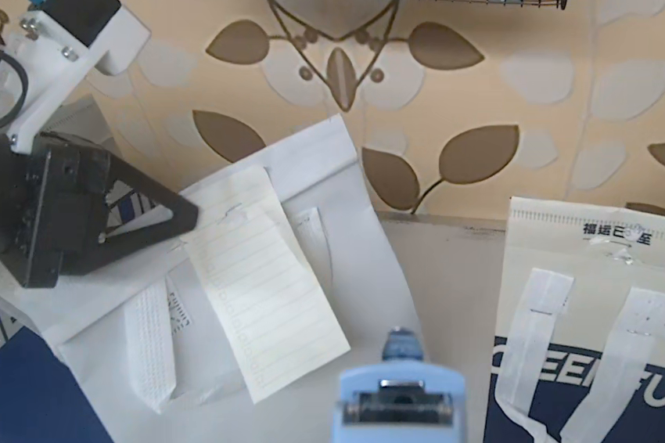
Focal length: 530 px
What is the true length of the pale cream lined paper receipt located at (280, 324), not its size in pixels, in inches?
5.2 inches
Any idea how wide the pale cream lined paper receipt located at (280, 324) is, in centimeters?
6.6 centimeters
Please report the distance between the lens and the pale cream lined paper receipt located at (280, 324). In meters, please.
0.341 meters
